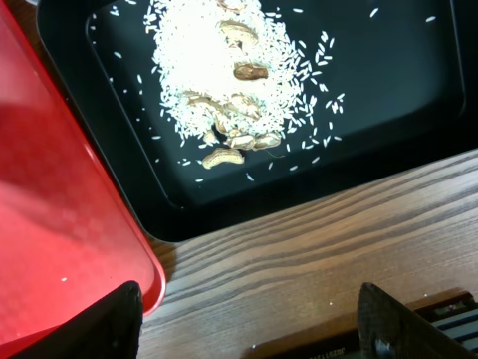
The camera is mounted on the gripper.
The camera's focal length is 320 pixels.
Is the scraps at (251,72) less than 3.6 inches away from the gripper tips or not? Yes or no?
No
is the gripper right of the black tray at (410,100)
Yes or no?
No
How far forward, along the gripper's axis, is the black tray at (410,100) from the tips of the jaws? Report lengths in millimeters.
169
